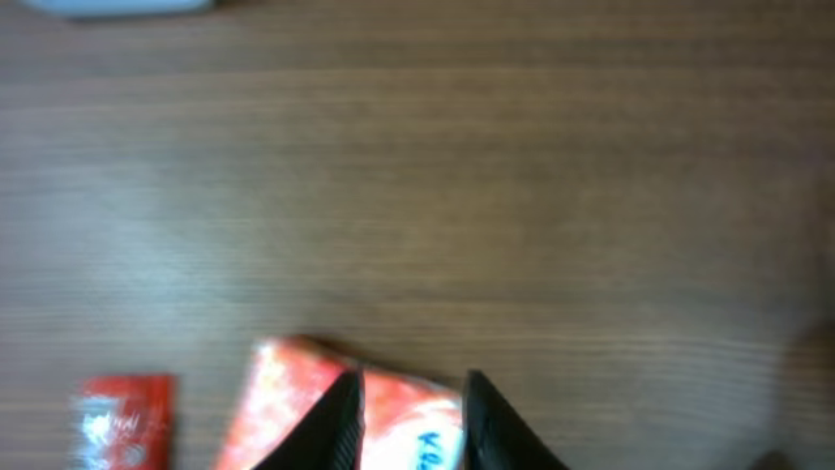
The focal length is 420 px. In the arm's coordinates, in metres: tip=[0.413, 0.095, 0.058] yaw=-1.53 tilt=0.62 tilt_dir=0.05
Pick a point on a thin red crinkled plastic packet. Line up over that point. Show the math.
Thin red crinkled plastic packet: at (123, 410)
Going straight down, the gripper lands at: (415, 358)
Error right in the picture ≈ -0.110 m
Error up in the picture ≈ -0.021 m
Picture right, in the arm's axes = (cos(yaw), sin(yaw)) = (cos(-1.53), sin(-1.53)) = (0.041, -0.999)
Picture up, in the arm's axes = (-sin(yaw), cos(yaw)) = (0.999, 0.041)
Move = error right · picture right + error up · picture up = -0.110 · (0.041, -0.999) + (-0.021) · (0.999, 0.041) = (-0.025, 0.109) m
Goal = tip + move = (0.413, 0.095) + (-0.025, 0.109) = (0.388, 0.204) m
Distance to move = √((-0.025)² + 0.109²) = 0.112 m
Lined up before the move (within 0.02 m)? 0.112 ≥ 0.02, so no
